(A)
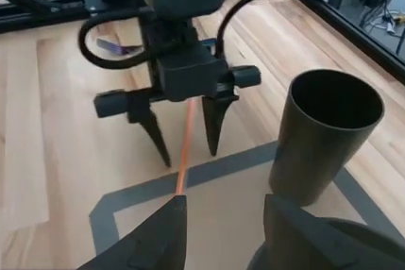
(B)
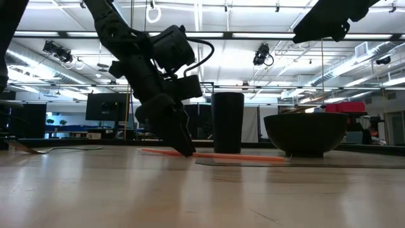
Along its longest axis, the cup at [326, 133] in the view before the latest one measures 5.5 inches.
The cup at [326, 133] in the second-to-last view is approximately 2.7 inches in width.
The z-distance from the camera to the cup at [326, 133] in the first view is 9.2 inches.
